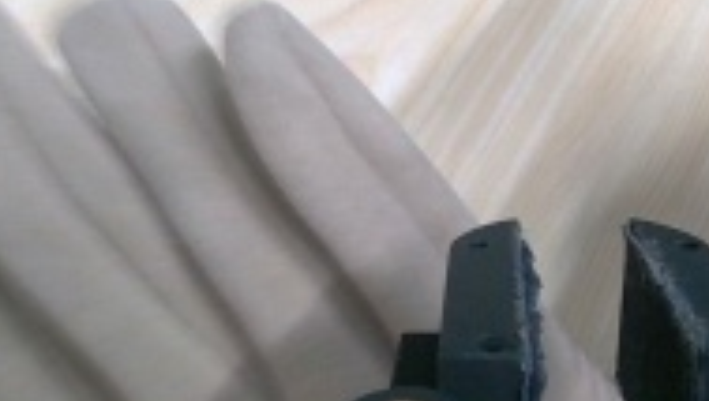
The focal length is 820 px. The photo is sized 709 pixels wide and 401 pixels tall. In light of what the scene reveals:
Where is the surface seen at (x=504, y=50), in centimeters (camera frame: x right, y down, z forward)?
(4.4, -4.4, 23.5)

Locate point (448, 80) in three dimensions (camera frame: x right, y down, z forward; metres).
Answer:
(0.026, -0.032, 0.221)

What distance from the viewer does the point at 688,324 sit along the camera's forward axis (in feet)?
0.251

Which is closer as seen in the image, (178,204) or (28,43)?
(178,204)

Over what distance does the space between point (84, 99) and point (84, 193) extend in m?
0.032

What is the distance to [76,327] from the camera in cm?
13.4

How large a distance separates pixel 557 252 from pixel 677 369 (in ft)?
0.387

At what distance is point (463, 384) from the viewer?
7.6 cm

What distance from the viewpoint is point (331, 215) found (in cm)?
17.4

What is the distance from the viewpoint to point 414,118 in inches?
8.24

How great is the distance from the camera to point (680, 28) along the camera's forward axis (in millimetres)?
266

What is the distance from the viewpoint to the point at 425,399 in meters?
0.073

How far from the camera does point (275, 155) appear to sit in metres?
0.179

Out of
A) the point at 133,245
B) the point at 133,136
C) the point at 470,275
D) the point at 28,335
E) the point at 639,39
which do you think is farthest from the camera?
the point at 639,39

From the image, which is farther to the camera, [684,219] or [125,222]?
[684,219]

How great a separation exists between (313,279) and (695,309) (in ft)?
0.321

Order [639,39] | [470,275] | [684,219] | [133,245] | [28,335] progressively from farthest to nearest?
[639,39], [684,219], [133,245], [28,335], [470,275]

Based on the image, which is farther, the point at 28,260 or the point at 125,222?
the point at 125,222

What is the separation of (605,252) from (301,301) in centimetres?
8.2

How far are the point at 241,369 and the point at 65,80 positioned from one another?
0.082 m

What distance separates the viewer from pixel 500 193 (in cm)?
20.2

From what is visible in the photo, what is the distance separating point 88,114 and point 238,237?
43mm

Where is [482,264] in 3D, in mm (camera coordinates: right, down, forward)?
(15, 8, 95)
